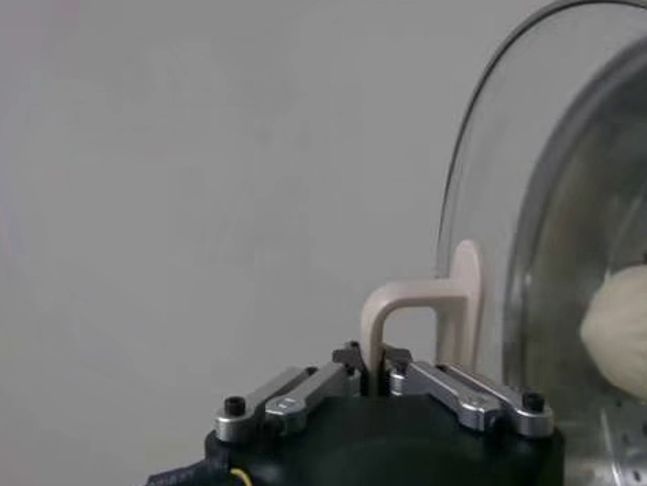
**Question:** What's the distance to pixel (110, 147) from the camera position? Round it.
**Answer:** 21 inches.

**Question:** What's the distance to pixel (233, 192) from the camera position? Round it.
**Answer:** 21 inches.

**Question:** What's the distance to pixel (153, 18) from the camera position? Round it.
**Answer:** 20 inches.

